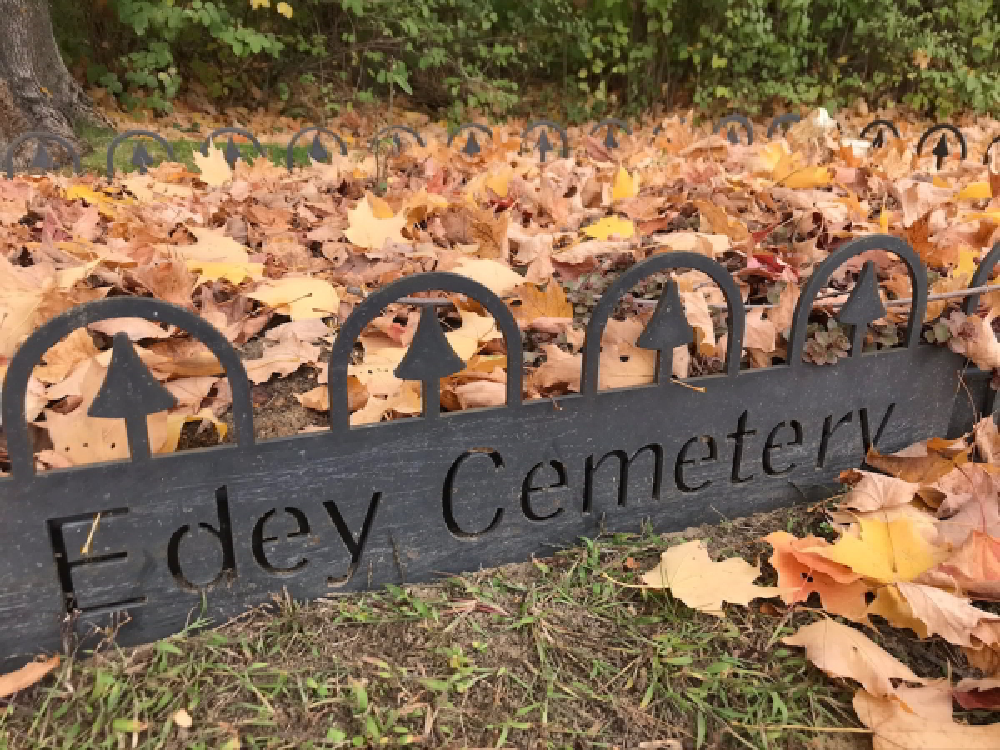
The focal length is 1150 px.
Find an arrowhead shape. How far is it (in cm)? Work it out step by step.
Pixel: (129, 387)
Opposite edges: (115, 335), (137, 415)
Apparent size = sqrt((137 - 115)^2 + (415 - 335)^2) = 83 px
Actual size ≈ 5.3 cm
Depth = focal length * actual size / apparent size = 1150 * 5.3 / 83 = 73.4 cm
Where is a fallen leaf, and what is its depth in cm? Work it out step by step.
Pixel: (705, 579)
Opposite edges: (644, 574), (779, 592)
Apparent size = sqrt((779 - 644)^2 + (592 - 574)^2) = 136 px
Actual size ≈ 10.2 cm
Depth = focal length * actual size / apparent size = 1150 * 10.2 / 136 = 86.2 cm
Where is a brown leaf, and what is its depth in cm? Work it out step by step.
Pixel: (850, 655)
Opposite edges: (797, 632), (922, 682)
Apparent size = sqrt((922 - 797)^2 + (682 - 632)^2) = 135 px
Actual size ≈ 9.2 cm
Depth = focal length * actual size / apparent size = 1150 * 9.2 / 135 = 78.4 cm
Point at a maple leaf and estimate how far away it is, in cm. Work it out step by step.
Pixel: (884, 550)
Opposite edges: (807, 549), (947, 554)
Apparent size = sqrt((947 - 807)^2 + (554 - 549)^2) = 140 px
Actual size ≈ 10.3 cm
Depth = focal length * actual size / apparent size = 1150 * 10.3 / 140 = 84.6 cm
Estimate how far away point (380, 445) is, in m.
0.819
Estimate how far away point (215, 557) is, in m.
0.807
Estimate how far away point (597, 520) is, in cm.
92.0
